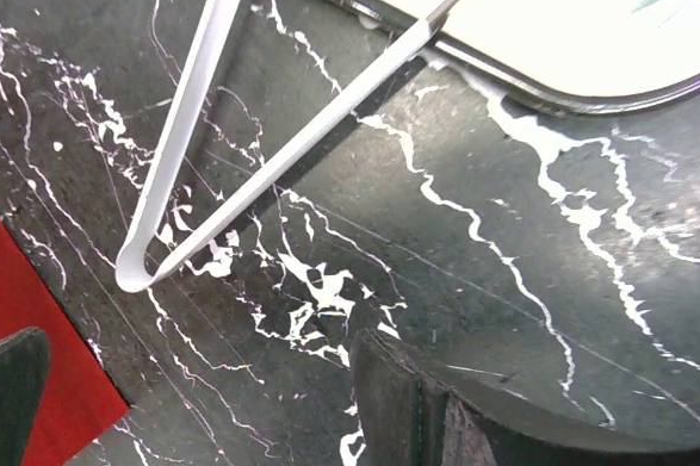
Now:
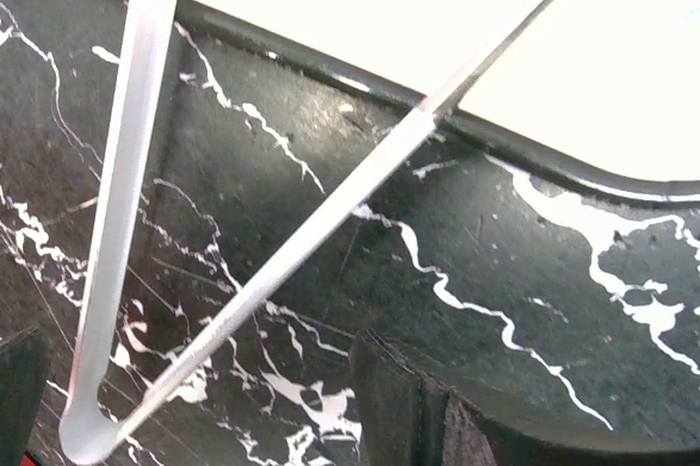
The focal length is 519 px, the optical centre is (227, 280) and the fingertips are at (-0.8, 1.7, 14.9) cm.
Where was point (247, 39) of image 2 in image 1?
out of view
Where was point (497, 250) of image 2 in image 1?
[472, 158]
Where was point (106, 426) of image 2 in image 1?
[147, 276]
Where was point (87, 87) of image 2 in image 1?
[179, 11]
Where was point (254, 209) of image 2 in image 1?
[291, 114]
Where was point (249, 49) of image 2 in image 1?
out of view
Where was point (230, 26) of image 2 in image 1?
out of view
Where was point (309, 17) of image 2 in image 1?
out of view
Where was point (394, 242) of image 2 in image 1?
[394, 147]
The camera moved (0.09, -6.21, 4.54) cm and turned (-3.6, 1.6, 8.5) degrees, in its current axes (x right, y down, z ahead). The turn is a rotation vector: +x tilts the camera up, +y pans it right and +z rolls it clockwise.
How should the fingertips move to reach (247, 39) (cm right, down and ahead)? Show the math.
In image 1: out of view, so can't triangulate
Estimated depth ≈ 13.6 cm
Right of the camera = (x − centre x) × depth ÷ focal length = (247 − 227) × 13.6 ÷ 519 = 0.5 cm
Down from the camera = (y − centre y) × depth ÷ focal length = (39 − 280) × 13.6 ÷ 519 = -6.3 cm
Offset = (right, down, depth) − fingertips = (0.5, -6.3, 13.6) − (-0.8, 1.7, 14.9) = (1.3, -8.0, -1.3) cm
Between the fingers? no
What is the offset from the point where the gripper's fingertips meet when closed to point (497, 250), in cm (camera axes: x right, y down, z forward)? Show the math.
In image 1: (472, 158)
Lens distortion: small
Corrected for the turn = (472, 158) rotated by (3.6, -1.6, -8.5) degrees = (436, 91)
Shift in y = 91 − 250 = -159 px
Pixels from centre = 91 − 280 = -189 px
Depth = (focal length × move down − pixels from centre × move ahead) ÷ shift = (519 × (-6.21) − (-189) × 4.54) ÷ (-159) = (-3222.99 − (-858.06)) ÷ (-159) = -2364.93 ÷ (-159) = 14.9 cm
Right of the camera = (x − centre x) × depth ÷ focal length = (497 − 227) × 14.9 ÷ 519 = 7.8 cm
Down from the camera = (y − centre y) × depth ÷ focal length = (250 − 280) × 14.9 ÷ 519 = -0.9 cm
Offset = (right, down, depth) − fingertips = (7.8, -0.9, 14.9) − (-0.8, 1.7, 14.9) = (8.6, -2.6, 0.0) cm
Between the fingers? no
